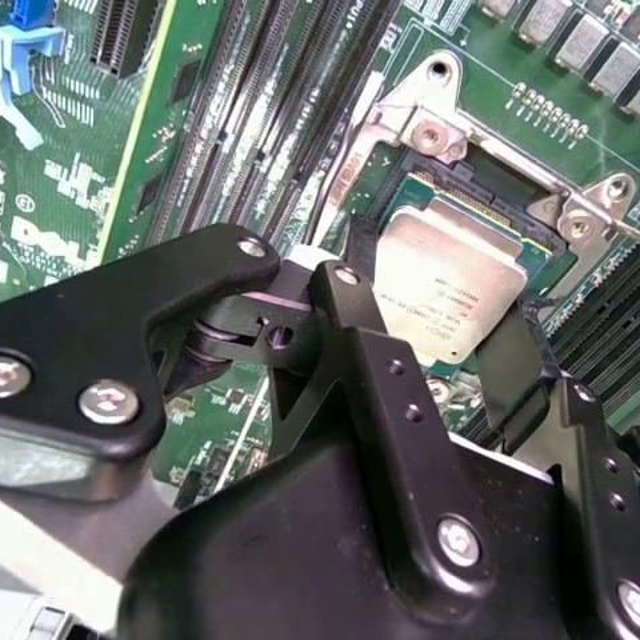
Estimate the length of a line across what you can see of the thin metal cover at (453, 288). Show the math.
True size ≈ 4.0 cm
Edges: (379, 243), (500, 317)
Apparent size = sqrt((500 - 379)^2 + (317 - 243)^2) = 142 px
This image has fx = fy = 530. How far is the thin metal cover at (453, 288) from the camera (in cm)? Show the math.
Depth = focal length * true size / apparent size = 530 * 4.0 / 142 = 14.9 cm
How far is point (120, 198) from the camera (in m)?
0.111
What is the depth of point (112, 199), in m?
0.110
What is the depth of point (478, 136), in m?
0.128
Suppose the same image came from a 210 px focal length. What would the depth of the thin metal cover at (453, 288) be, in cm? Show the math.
Depth = focal length * true size / apparent size = 210 * 4.0 / 142 = 5.9 cm
